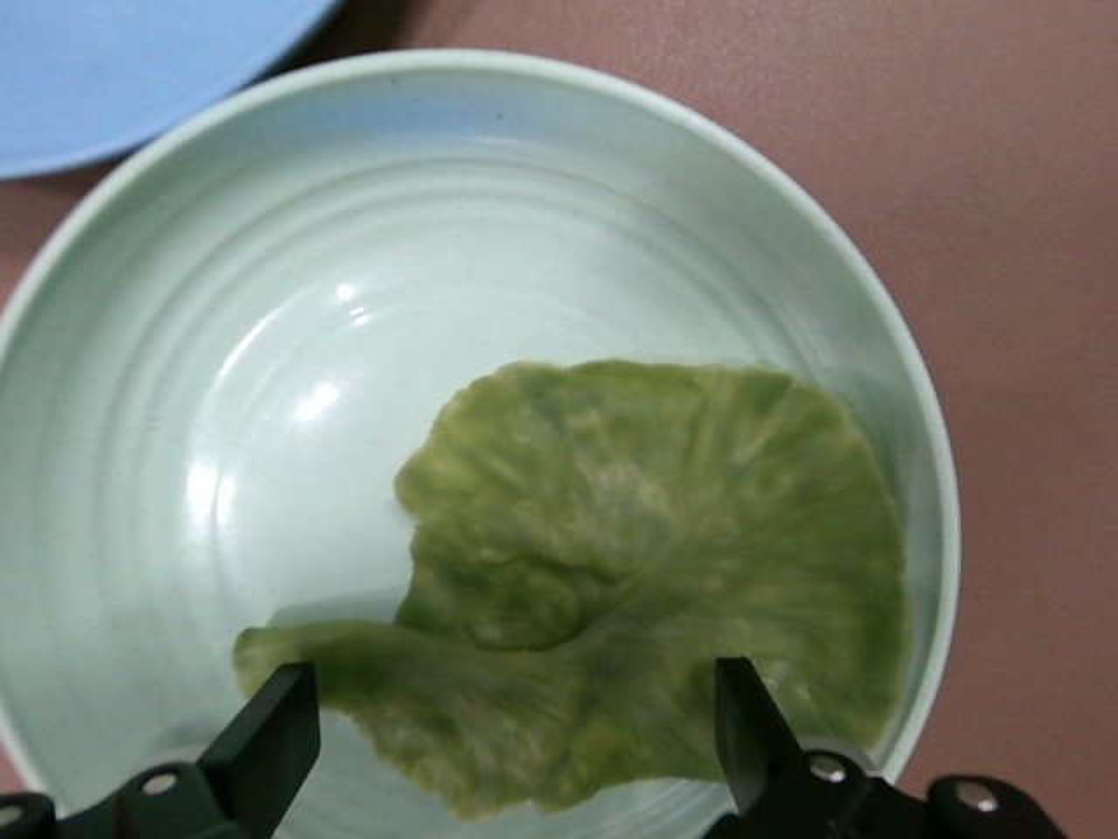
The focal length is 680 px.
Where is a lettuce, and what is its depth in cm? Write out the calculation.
Position in the image: (647, 560)
Endpoints: (546, 364), (586, 799)
Apparent size = √((586 − 546)² + (799 − 364)²) = 437 px
True size ≈ 9.8 cm
Distance = focal length × true size / apparent size = 680 × 9.8 / 437 = 15.2 cm
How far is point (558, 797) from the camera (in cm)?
14.9
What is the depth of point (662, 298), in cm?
14.3
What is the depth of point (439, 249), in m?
0.14
